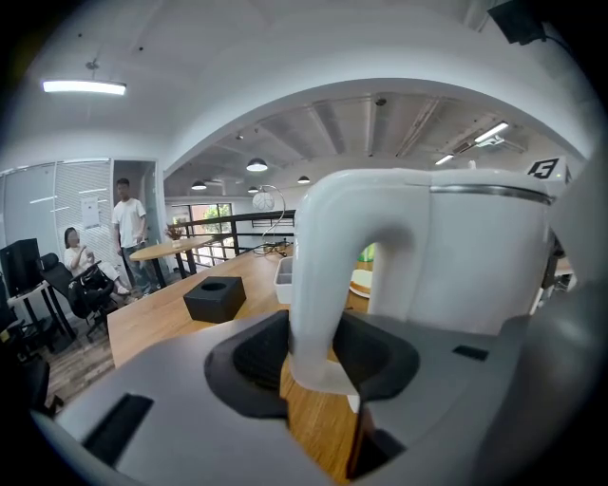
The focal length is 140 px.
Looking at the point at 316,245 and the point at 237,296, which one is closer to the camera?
the point at 316,245

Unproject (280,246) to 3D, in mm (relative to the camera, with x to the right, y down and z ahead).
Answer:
(-162, 26, 902)

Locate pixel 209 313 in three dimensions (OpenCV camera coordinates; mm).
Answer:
(-221, 164, 272)

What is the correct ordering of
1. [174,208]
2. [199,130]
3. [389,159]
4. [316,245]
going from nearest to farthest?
1. [316,245]
2. [199,130]
3. [174,208]
4. [389,159]

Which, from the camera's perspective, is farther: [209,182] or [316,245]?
[209,182]

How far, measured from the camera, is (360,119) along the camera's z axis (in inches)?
131.10

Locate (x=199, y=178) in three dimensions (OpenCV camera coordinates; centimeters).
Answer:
(-447.6, -268.2, 495.4)

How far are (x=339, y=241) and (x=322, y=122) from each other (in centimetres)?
499.9

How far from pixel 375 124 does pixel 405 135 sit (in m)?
1.348

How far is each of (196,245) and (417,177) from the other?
162.5 cm

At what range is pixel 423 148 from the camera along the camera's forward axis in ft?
13.543

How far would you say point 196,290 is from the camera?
29.0 cm

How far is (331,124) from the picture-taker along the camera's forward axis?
3.667 m

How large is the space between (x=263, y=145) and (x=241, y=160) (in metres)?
1.504

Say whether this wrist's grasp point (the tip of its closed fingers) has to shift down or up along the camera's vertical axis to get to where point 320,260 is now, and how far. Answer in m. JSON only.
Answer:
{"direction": "up", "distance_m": 0.045}

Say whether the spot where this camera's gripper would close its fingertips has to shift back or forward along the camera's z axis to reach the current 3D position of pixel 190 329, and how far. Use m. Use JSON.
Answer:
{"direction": "forward", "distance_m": 0.138}

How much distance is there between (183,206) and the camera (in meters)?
4.919

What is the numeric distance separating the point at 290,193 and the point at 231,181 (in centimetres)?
299.9

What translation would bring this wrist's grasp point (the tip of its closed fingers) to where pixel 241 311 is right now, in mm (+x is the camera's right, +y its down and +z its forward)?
(-174, 126, 221)

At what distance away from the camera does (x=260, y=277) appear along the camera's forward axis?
0.520 m

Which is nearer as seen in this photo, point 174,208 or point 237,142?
point 237,142

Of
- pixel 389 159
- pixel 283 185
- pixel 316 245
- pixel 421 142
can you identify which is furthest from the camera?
pixel 283 185

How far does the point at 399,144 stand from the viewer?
14.702 ft

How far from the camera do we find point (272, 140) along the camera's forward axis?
13.893 ft

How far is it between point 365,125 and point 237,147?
4353 mm

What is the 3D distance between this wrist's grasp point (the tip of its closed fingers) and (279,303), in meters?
0.289

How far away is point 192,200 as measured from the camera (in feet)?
16.417
